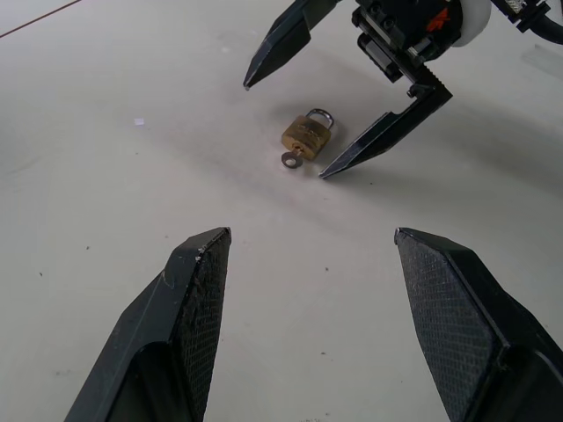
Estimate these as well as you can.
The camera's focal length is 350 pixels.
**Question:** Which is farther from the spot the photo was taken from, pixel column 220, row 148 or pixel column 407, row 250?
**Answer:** pixel column 220, row 148

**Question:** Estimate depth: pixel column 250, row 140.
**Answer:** 21.7 cm

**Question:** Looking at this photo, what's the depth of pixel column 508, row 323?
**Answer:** 6.1 cm

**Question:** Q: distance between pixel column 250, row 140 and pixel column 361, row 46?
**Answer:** 8.5 cm

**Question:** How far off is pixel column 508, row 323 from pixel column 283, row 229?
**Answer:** 13.3 cm

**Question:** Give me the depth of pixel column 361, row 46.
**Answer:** 19.9 cm

